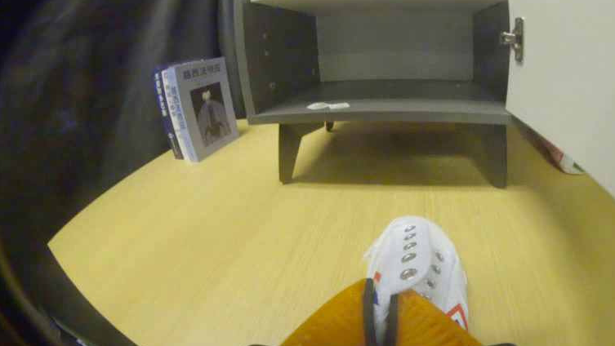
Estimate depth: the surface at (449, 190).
0.340 metres.

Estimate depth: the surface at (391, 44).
0.497 metres.

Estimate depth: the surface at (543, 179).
0.307 metres.

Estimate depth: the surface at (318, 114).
0.333 metres.

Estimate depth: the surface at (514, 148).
0.415 metres.

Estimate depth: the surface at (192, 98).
0.540 metres.

